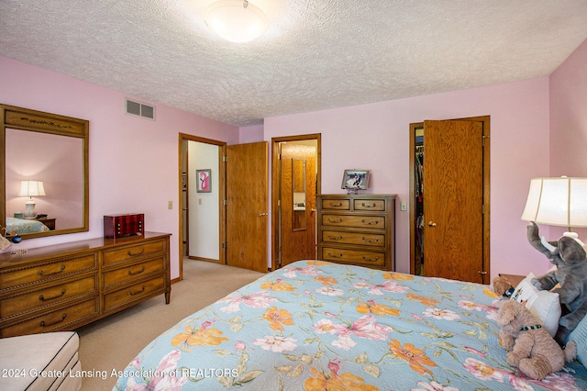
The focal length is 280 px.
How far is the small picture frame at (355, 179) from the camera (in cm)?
382.4
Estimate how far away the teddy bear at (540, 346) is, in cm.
103.5
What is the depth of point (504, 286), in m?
1.689
